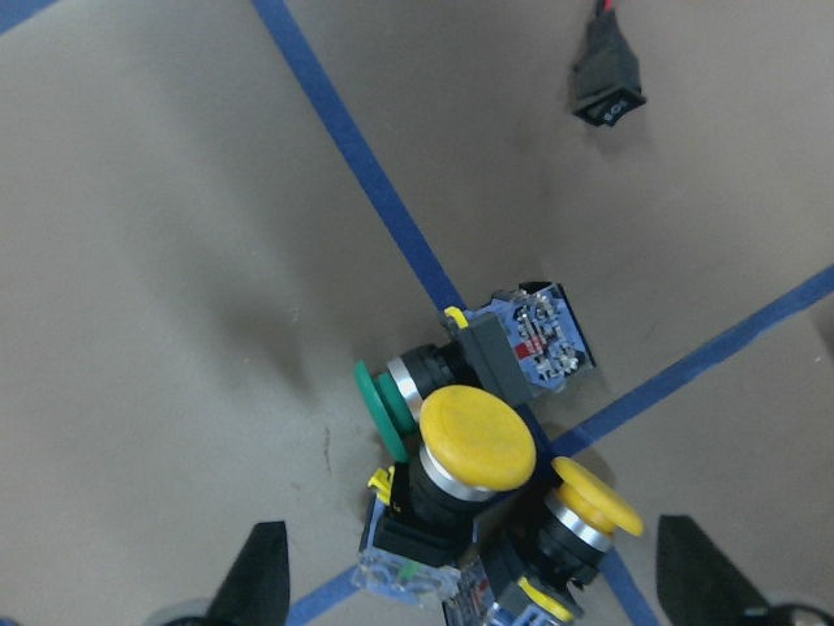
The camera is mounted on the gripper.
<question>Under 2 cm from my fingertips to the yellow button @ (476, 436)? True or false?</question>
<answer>False.</answer>
